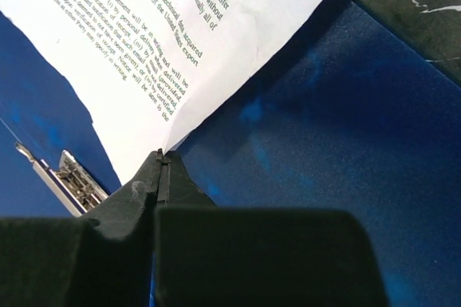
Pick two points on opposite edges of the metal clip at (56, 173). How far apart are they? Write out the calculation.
Actual size ≈ 2.8 cm
Opposite edges: (46, 183), (74, 159)
Size in the image = √((74 - 46)² + (183 - 159)²) = 37 px
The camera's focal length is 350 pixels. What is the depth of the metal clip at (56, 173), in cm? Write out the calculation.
Depth = focal length · actual size / size in the image = 350 · 2.8 / 37 = 26.5 cm
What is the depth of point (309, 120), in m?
0.141
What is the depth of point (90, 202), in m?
0.263
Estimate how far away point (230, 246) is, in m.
0.031
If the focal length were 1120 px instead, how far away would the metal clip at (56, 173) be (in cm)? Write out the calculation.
Depth = focal length · actual size / size in the image = 1120 · 2.8 / 37 = 84.8 cm
